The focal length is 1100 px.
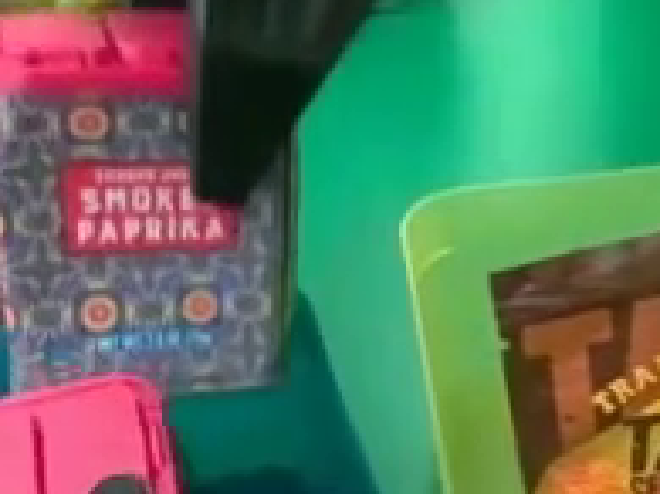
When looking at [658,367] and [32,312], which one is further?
[32,312]

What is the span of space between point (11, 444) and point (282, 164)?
0.264ft

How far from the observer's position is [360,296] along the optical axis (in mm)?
395

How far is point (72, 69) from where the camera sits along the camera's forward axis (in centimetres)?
22.7

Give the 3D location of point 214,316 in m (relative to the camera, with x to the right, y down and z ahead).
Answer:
(-0.025, 0.016, 0.246)

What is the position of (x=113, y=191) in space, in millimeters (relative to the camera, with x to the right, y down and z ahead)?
(-44, -11, 233)

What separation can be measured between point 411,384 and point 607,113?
0.177 meters

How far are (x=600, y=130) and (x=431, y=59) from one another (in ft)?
0.328

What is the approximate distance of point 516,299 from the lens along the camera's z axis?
0.211m

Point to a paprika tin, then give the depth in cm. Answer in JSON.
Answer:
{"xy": [130, 204], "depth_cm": 23.4}

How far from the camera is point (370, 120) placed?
1.597ft

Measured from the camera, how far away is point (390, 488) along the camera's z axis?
0.325 meters

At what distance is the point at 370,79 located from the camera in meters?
0.513

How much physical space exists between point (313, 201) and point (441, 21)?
153mm

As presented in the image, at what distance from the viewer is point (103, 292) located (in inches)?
9.40

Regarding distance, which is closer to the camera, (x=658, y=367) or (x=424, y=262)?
(x=658, y=367)

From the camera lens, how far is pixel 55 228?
9.17 inches
